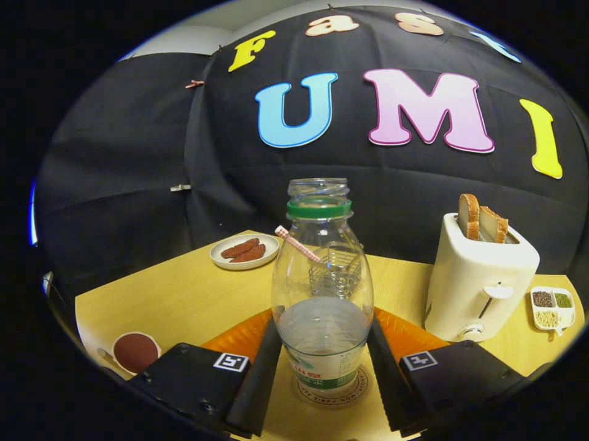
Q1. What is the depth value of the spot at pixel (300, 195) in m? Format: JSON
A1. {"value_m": 0.089}

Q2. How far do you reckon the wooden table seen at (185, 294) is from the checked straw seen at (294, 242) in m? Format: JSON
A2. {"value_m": 0.424}

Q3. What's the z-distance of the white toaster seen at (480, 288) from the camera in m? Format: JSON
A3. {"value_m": 0.124}

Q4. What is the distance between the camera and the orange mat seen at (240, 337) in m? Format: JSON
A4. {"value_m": 0.096}

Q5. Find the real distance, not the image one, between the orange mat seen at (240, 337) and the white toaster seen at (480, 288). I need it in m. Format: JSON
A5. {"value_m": 0.217}

